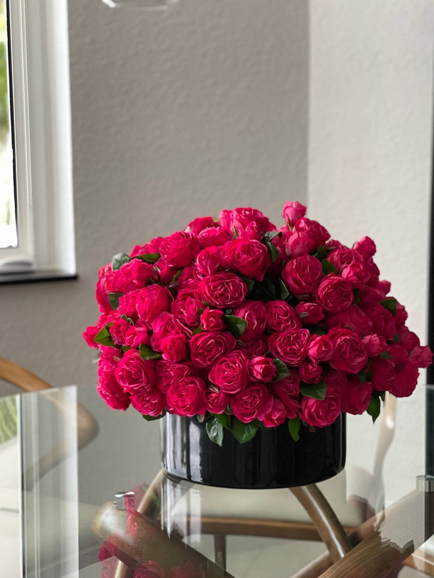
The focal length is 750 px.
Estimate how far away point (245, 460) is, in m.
1.067
